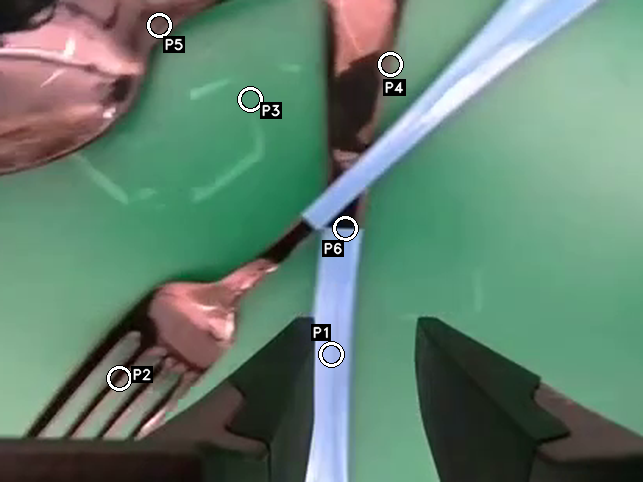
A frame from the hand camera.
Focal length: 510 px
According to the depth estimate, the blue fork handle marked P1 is 5.3 inches from the camera.
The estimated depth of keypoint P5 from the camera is 4.0 inches.
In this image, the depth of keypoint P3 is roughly 4.4 inches.
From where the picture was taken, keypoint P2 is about 5.1 inches away.
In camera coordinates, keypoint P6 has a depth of 4.8 inches.
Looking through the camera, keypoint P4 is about 4.4 inches away.
